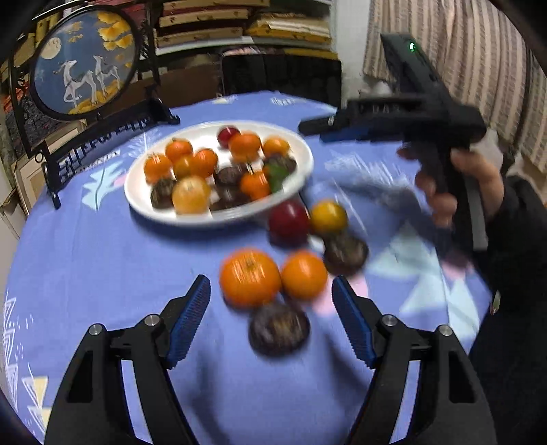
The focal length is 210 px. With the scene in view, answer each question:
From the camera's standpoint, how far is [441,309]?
0.13m

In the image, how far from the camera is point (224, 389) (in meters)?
0.11

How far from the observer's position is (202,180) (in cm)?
21.4

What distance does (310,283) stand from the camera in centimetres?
14.5

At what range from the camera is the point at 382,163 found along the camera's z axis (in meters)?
0.32

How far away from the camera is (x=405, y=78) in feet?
0.43

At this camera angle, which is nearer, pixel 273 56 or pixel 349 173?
pixel 349 173

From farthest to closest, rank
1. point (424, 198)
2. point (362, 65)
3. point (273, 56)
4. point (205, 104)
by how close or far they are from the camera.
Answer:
point (362, 65), point (273, 56), point (205, 104), point (424, 198)

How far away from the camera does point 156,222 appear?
0.22 m

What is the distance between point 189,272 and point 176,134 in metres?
0.27

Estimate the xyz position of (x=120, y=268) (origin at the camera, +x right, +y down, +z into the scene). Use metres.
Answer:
(-0.154, 0.044, 0.172)

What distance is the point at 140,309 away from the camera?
145mm

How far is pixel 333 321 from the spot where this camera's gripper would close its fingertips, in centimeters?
6.3

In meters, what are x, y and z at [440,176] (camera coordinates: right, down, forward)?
(0.153, -0.044, 0.141)

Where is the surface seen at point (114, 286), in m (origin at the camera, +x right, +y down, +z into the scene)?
(-0.153, 0.059, 0.157)

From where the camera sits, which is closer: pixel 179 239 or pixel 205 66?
pixel 179 239

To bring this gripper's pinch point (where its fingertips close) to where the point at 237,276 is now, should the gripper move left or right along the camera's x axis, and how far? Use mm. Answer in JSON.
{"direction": "left", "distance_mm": 23}

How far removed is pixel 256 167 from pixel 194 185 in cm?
11.3

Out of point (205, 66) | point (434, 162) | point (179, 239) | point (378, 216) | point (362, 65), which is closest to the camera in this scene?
point (434, 162)

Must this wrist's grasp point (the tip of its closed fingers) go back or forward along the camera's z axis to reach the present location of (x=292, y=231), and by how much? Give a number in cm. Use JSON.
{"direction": "forward", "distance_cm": 5.1}

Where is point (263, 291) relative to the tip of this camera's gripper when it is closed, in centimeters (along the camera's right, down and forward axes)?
(-0.5, 1.0, 0.9)

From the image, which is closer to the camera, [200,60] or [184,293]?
[184,293]

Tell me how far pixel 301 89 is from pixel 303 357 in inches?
62.88

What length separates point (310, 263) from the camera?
150 millimetres

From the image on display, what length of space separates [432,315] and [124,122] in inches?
26.92

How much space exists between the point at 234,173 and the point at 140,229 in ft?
0.42

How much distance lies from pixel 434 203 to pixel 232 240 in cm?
19.8
